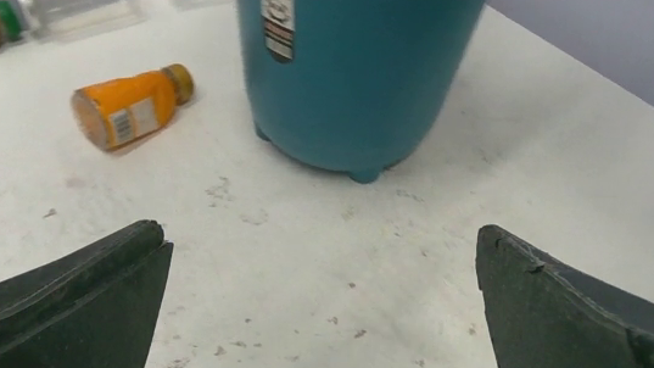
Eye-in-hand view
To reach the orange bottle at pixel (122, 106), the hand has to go left.
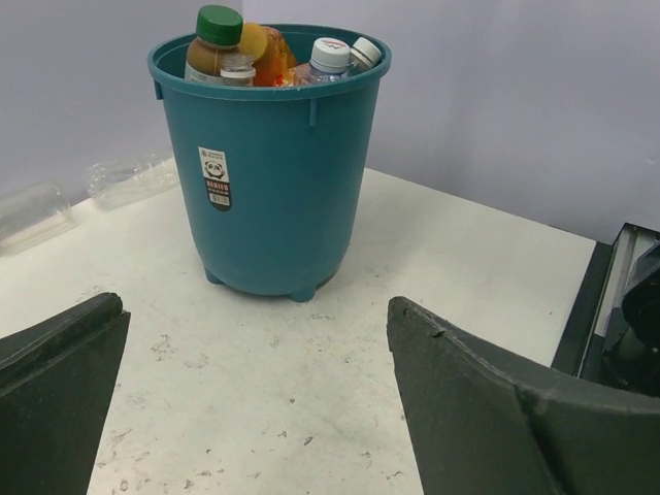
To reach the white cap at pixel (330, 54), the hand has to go right.
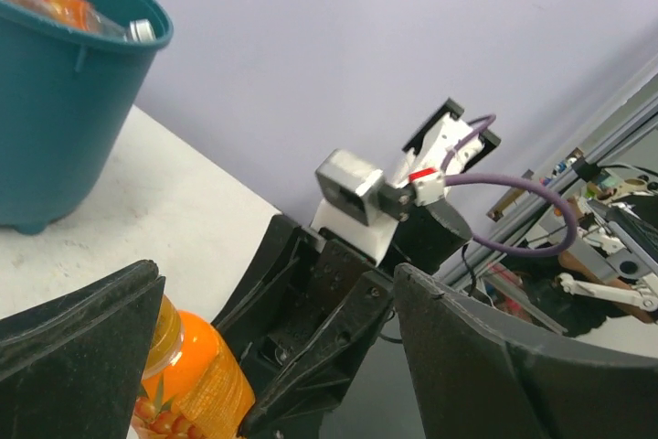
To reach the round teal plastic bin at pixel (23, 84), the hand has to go left.
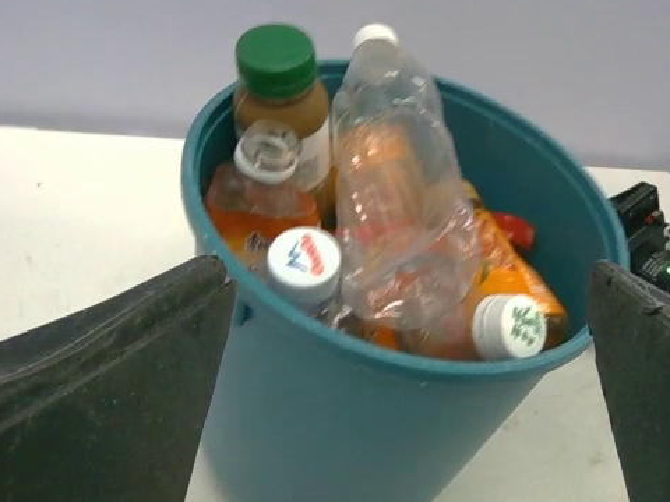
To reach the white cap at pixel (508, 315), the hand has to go right.
